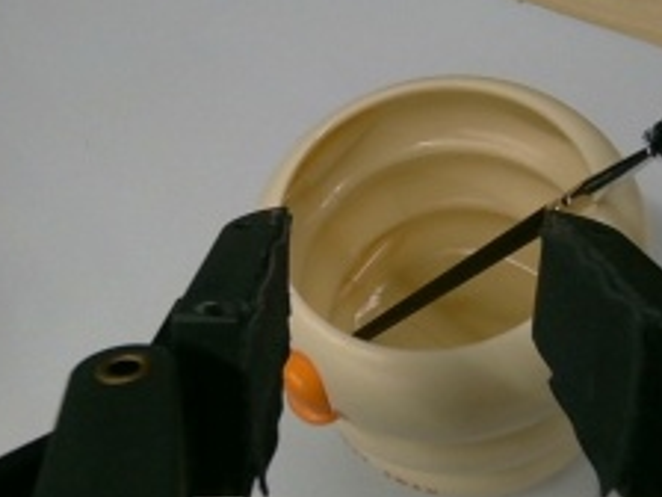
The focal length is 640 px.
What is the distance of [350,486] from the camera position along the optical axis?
0.23m

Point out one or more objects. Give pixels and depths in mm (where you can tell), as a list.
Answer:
- little orange blob [308,389]: 151 mm
- thin black brush [486,261]

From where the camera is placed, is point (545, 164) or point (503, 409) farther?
point (545, 164)

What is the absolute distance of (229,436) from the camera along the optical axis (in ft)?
0.25

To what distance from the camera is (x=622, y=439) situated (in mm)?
74

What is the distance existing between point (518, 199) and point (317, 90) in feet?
0.52

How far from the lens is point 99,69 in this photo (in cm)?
39.1

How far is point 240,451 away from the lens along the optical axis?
76 millimetres

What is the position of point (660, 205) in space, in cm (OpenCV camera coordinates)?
(13.1, -1.7, 24.9)

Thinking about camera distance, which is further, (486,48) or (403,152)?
(486,48)

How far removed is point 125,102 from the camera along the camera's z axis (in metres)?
0.37

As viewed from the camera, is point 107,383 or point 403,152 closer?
point 107,383

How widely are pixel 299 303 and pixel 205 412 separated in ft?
0.26

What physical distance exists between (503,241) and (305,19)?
0.763 ft

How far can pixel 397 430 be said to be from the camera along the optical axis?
0.15 metres

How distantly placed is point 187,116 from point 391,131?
0.607 feet

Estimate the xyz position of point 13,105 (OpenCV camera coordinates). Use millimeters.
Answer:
(-195, -89, 395)

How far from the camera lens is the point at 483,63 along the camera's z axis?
12.06 inches
